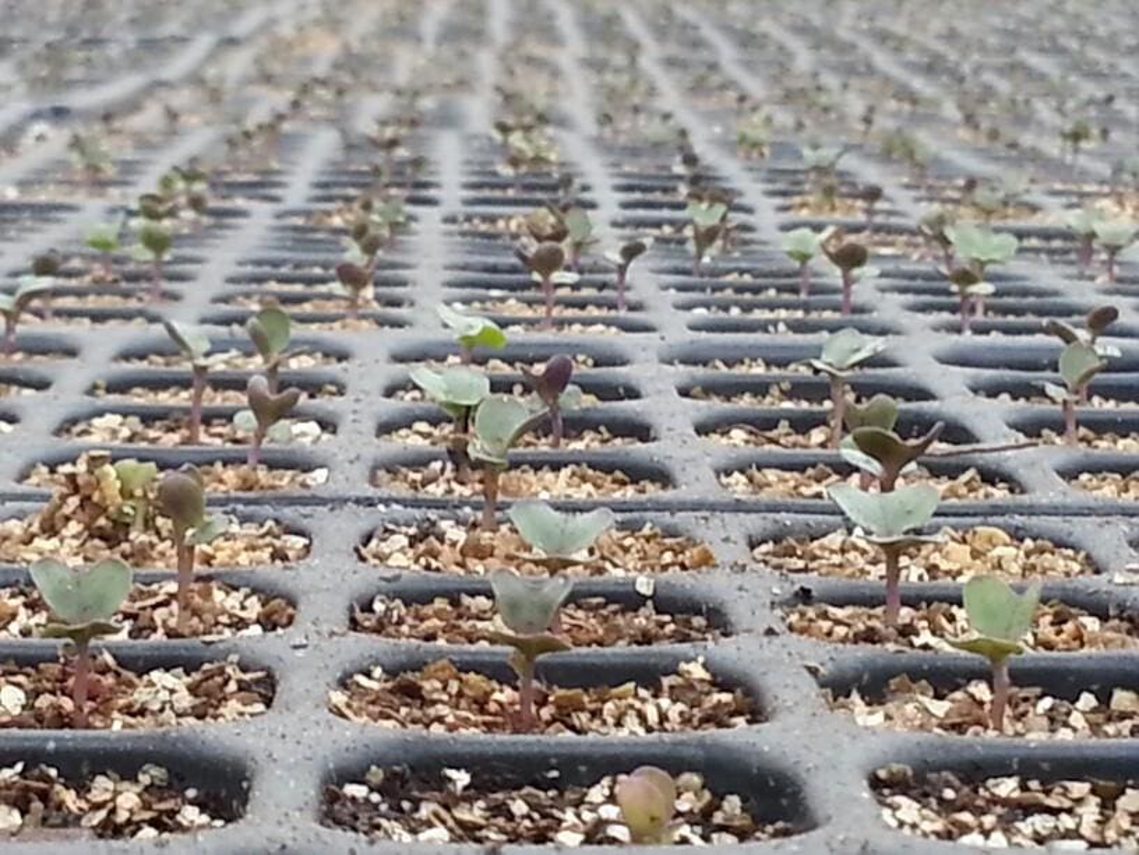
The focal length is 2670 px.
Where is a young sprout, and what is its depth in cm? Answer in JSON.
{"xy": [187, 527], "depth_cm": 55.4}
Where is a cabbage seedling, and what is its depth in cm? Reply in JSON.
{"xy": [81, 612], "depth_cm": 50.7}
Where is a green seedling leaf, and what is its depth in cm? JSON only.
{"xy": [887, 507], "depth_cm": 55.3}
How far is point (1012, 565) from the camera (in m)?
0.60
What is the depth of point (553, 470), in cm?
66.9
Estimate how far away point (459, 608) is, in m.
0.57
